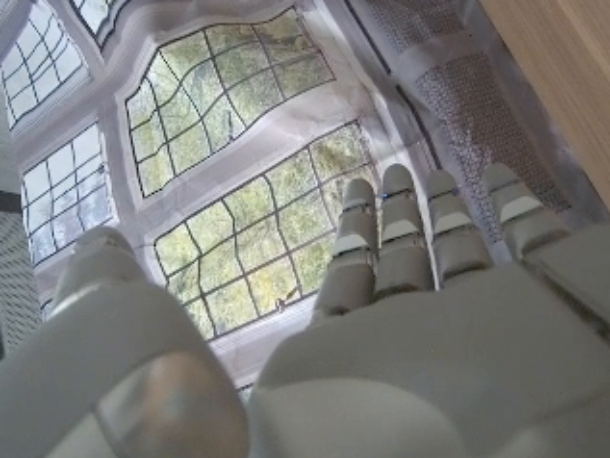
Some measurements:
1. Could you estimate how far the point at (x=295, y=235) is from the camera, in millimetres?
530mm
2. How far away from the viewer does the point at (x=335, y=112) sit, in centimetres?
51.9cm
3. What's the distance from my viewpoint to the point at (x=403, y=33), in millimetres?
533mm
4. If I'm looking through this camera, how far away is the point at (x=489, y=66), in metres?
0.513m
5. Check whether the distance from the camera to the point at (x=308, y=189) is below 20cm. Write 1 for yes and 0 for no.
0
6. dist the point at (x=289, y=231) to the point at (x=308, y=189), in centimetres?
5.4cm
